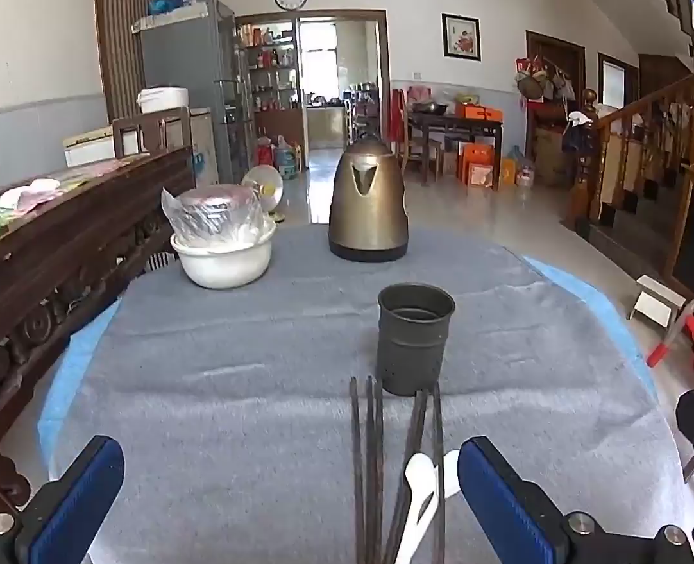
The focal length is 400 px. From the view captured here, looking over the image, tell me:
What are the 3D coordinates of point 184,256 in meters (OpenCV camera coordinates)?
(-0.261, -0.046, 0.600)

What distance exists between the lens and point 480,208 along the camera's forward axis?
129.90 inches

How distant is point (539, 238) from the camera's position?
106.20 inches

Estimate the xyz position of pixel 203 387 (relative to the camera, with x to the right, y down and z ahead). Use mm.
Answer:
(-162, 119, 413)

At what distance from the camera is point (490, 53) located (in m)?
4.034

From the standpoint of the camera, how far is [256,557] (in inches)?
9.53

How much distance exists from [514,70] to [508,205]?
2125 mm

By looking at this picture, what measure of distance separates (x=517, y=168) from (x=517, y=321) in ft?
14.406

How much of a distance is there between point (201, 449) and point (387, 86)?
467.6 centimetres

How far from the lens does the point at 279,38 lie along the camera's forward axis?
157.18 inches

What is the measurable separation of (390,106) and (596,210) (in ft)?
8.631

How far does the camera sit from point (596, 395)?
404 mm

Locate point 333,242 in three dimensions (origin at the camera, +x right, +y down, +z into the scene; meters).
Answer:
(-0.024, -0.075, 0.750)

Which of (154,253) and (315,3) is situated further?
(315,3)

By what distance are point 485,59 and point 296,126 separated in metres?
2.506

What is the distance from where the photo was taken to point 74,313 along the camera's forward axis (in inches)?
20.25

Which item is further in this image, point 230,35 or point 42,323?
point 230,35

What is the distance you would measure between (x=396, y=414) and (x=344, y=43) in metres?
4.893

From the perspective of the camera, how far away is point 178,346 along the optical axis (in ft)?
1.588

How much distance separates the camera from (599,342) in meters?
0.487

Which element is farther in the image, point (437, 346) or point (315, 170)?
point (315, 170)

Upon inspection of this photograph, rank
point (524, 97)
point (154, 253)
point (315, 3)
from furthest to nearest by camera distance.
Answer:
point (524, 97) → point (315, 3) → point (154, 253)

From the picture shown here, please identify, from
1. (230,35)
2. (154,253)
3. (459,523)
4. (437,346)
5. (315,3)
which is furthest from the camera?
(315,3)
